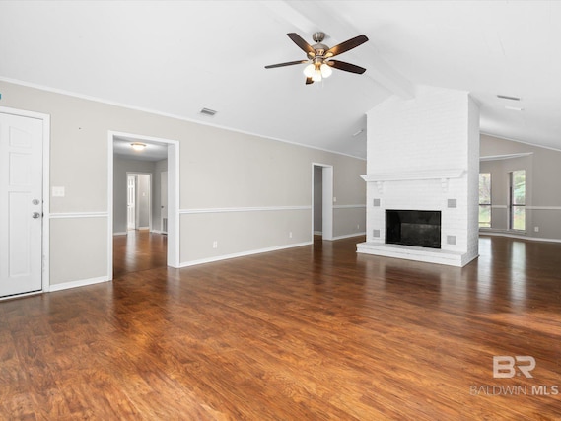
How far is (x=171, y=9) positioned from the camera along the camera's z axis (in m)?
3.24

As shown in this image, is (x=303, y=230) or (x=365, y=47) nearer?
(x=365, y=47)

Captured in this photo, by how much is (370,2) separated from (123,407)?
378 centimetres

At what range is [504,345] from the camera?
2.48m

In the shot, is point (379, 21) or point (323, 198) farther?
point (323, 198)

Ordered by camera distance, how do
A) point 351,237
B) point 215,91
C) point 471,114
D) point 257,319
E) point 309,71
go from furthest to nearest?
1. point 351,237
2. point 471,114
3. point 215,91
4. point 309,71
5. point 257,319

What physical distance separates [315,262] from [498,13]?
168 inches

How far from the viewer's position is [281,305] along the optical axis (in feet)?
11.4

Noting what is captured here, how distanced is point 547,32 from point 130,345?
4336mm

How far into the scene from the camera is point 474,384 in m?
1.97

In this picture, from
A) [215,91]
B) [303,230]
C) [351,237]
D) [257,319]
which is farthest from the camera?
[351,237]

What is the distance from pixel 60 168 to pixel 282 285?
3.27 m

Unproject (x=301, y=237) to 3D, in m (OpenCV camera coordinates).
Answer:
(0.52, 0.67, 7.98)

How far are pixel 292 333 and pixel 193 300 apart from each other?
1.43 metres

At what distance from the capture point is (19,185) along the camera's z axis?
374 cm

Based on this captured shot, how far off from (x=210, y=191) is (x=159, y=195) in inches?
228

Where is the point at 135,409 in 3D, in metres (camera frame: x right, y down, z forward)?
(-0.79, 1.08, 1.72)

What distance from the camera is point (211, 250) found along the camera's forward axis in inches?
234

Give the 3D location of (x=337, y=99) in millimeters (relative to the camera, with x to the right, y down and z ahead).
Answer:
(1094, -2138, 6114)

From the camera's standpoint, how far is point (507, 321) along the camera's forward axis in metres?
2.97

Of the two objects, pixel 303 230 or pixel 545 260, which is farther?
pixel 303 230

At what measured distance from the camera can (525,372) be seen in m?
2.11

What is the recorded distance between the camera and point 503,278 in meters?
4.62
